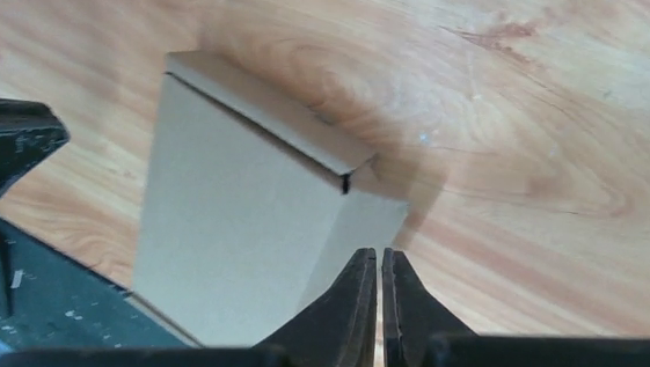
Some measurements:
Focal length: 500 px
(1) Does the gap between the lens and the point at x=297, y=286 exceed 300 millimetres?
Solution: no
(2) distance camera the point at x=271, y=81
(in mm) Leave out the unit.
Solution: 203
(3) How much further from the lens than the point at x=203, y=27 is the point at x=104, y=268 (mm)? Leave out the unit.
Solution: 97
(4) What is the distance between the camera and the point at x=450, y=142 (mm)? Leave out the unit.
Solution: 176
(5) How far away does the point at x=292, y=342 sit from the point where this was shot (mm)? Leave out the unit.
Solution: 80
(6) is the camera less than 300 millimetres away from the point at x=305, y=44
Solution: yes
